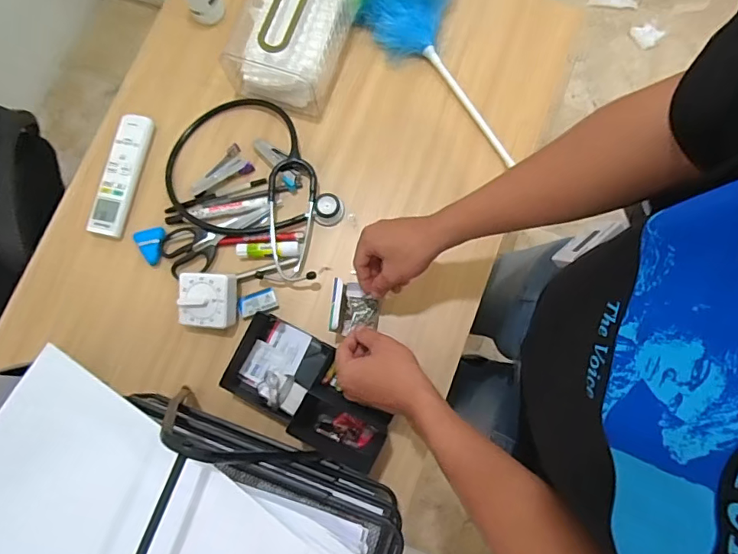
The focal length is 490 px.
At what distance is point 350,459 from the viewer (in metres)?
0.61

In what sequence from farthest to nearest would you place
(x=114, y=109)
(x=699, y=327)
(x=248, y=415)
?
(x=114, y=109) > (x=248, y=415) > (x=699, y=327)

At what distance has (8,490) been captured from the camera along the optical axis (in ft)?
1.46

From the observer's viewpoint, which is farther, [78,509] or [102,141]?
[102,141]

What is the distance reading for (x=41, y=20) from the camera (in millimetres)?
1462

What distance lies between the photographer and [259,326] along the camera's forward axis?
657 millimetres

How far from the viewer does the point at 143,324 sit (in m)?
0.67

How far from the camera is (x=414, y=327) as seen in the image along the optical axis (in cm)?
65.2

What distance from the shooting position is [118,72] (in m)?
1.63

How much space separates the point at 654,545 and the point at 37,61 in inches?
72.52

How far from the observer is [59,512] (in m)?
0.44

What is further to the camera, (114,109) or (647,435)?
(114,109)

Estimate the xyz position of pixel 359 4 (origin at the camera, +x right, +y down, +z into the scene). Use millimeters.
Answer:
(-13, -385, 692)

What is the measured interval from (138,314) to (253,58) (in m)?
0.37

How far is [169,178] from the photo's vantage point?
695 millimetres

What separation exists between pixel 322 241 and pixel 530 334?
0.34 metres

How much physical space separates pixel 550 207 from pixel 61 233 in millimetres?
638

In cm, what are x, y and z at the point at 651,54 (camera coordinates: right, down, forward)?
(86.0, -67.5, 149.2)

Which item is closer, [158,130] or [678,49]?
[158,130]

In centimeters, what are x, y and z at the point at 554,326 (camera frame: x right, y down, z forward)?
(16.5, 4.4, 43.5)

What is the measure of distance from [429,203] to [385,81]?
0.19 meters

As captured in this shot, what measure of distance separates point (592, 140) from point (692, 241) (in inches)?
5.67

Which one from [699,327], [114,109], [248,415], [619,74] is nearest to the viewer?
[699,327]
